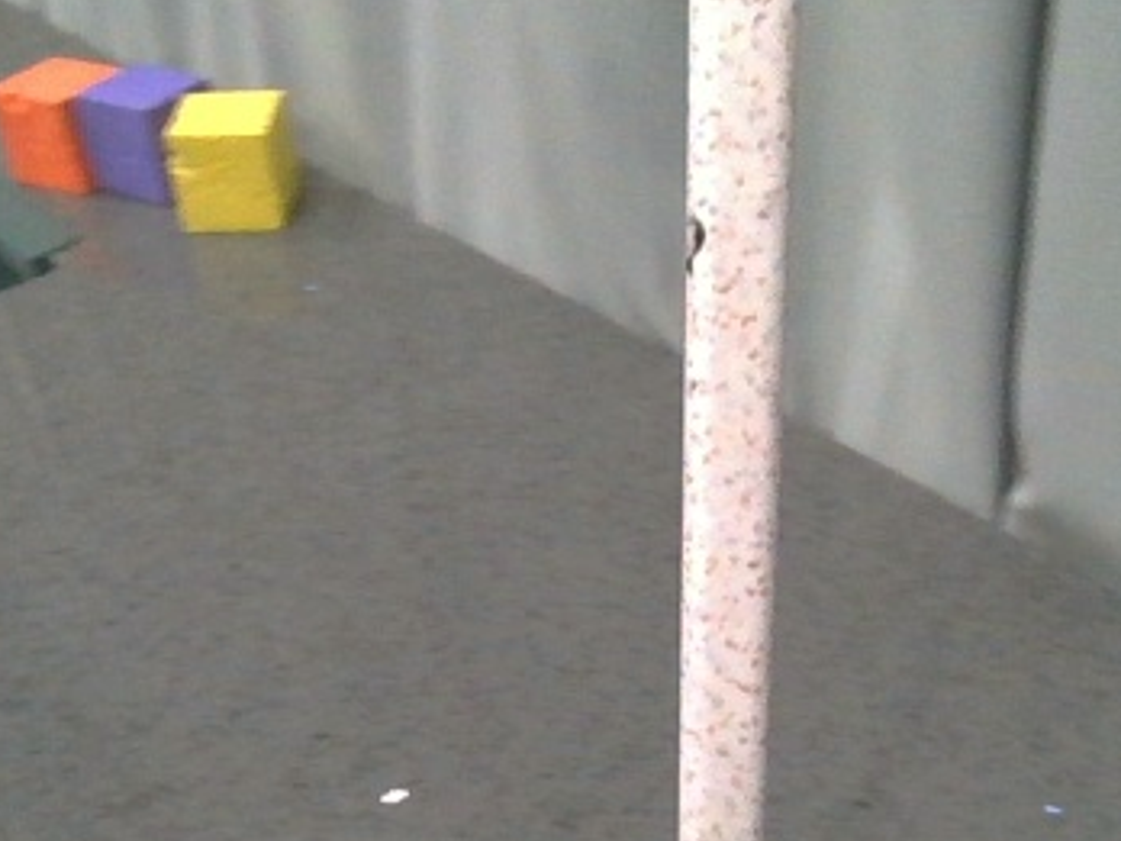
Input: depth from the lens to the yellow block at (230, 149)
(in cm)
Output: About 73.2 centimeters
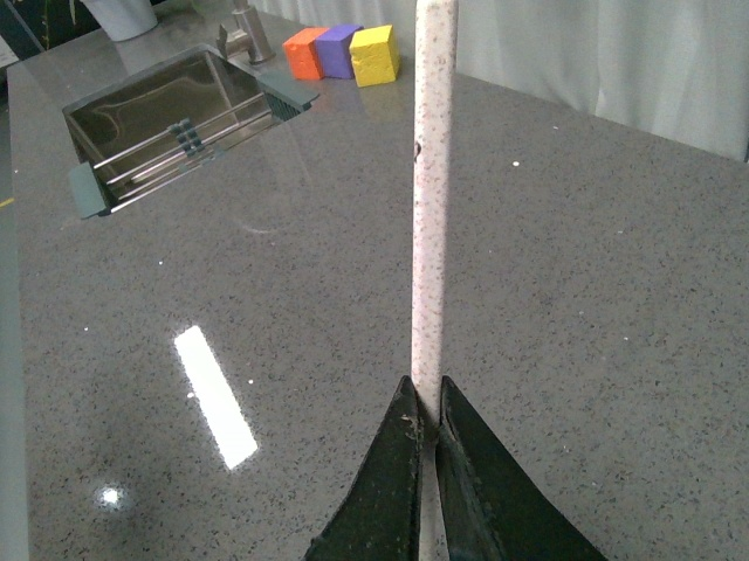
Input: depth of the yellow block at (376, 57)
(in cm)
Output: About 67.7 centimeters
